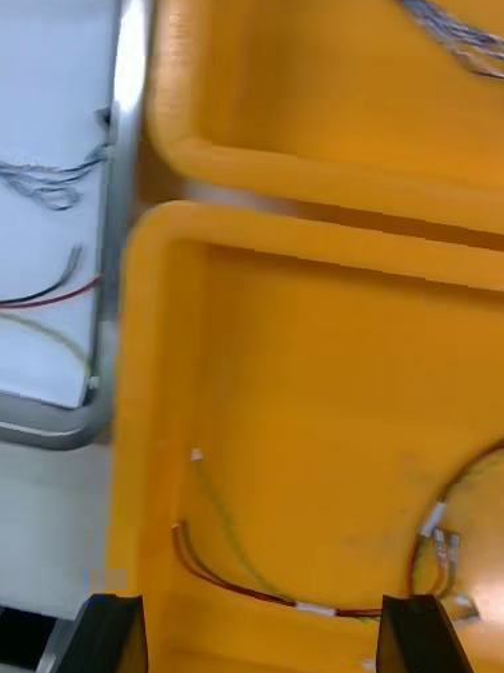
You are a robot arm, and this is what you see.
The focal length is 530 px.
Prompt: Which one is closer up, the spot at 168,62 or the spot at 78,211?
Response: The spot at 168,62

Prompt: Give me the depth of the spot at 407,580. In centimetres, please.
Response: 30.6 cm

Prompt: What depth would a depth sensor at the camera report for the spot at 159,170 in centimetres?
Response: 27.1 cm

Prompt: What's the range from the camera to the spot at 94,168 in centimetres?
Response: 27.1 cm

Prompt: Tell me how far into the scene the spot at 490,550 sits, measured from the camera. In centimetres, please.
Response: 29.5 cm

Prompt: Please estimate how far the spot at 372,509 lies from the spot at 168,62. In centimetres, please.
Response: 24.6 cm

